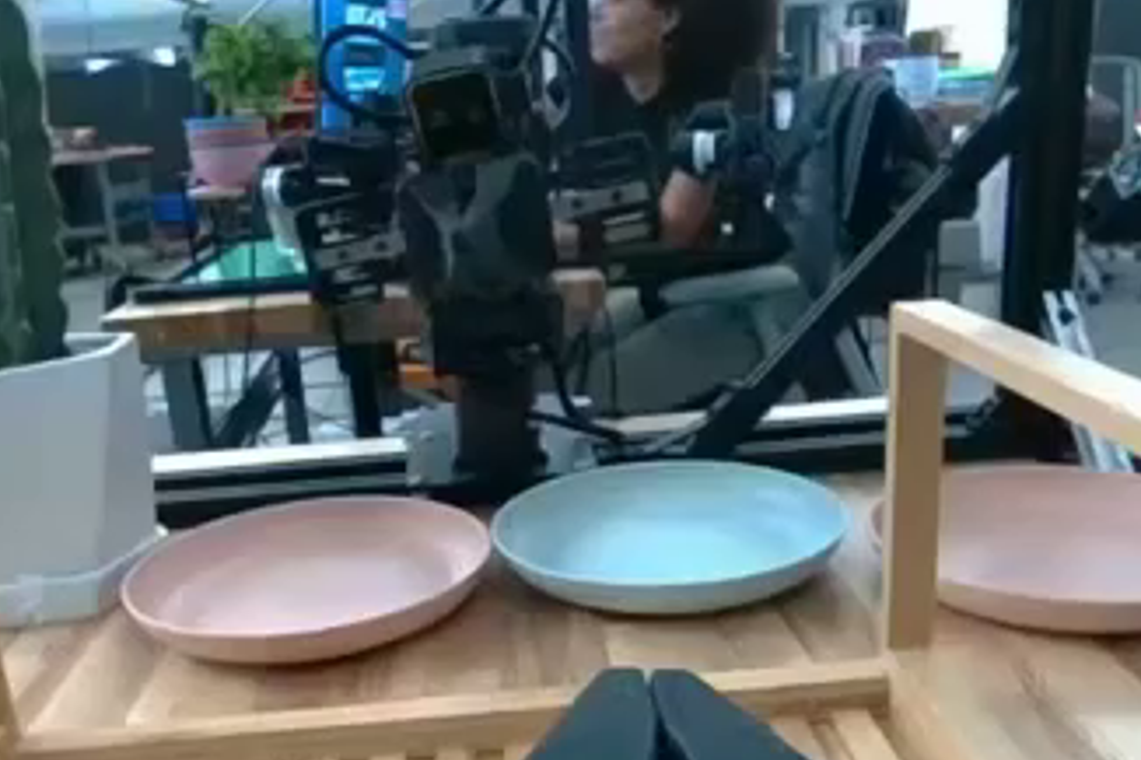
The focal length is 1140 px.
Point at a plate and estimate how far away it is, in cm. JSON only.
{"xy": [642, 537], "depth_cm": 67.6}
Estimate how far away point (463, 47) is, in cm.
61.5
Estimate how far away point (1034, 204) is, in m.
0.708
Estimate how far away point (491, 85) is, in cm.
57.9
